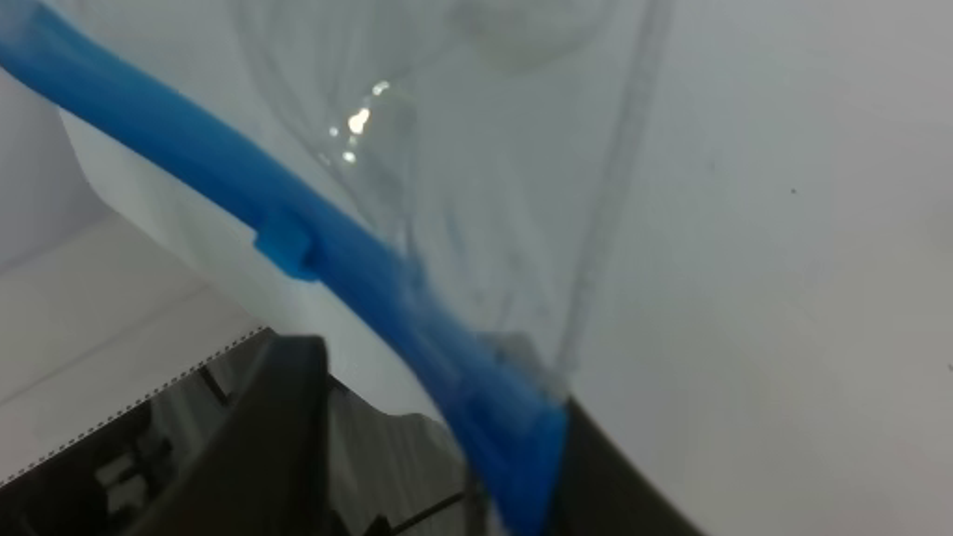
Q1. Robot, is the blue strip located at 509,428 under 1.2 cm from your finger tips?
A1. no

